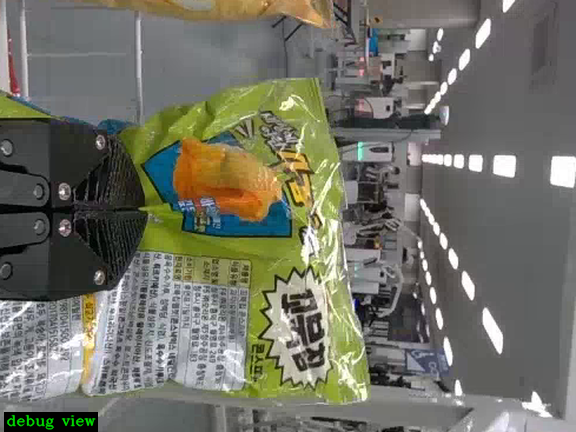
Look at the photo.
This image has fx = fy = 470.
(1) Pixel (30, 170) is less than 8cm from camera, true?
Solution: No.
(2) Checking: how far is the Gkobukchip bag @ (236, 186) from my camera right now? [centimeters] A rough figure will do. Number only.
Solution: 20
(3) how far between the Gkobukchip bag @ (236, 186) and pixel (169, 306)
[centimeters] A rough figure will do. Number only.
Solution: 6
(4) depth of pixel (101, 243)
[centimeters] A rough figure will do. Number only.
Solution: 15
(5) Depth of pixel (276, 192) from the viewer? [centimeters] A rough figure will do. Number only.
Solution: 20
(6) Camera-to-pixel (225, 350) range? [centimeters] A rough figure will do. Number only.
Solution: 20
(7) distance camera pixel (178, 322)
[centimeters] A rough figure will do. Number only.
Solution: 20
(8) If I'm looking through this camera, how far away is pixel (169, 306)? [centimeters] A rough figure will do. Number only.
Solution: 20
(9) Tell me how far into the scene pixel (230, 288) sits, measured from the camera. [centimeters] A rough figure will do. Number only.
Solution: 20
